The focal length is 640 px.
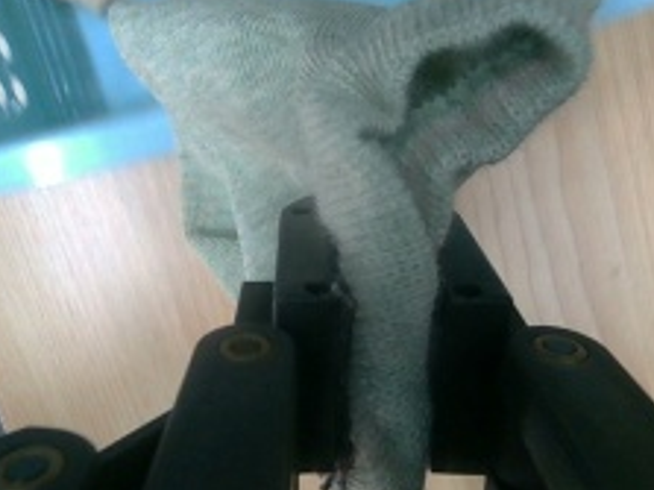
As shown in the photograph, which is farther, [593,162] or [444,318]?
[593,162]

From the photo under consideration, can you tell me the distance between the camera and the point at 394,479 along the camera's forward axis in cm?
8.5

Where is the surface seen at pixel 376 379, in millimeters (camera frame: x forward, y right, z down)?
(83, 6, 17)

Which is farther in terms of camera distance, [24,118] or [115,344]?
[115,344]

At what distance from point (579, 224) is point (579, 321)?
0.133 feet

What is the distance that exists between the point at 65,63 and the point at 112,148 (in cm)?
9.1

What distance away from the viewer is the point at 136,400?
250mm

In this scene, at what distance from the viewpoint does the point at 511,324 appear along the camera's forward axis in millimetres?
80

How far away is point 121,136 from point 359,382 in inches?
3.71

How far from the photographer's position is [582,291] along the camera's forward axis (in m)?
0.263

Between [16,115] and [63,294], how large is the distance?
0.075 meters

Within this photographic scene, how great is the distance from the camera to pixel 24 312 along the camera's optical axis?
9.32 inches

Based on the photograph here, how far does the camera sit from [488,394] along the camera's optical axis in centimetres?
8.2

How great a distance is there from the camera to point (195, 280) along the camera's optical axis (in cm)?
24.2

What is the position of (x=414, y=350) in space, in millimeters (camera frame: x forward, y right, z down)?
(83, 11, 13)

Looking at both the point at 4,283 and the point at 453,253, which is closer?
the point at 453,253

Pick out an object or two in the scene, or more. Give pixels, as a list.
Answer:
- grey-green sock (370, 148)

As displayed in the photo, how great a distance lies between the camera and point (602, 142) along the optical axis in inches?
9.85
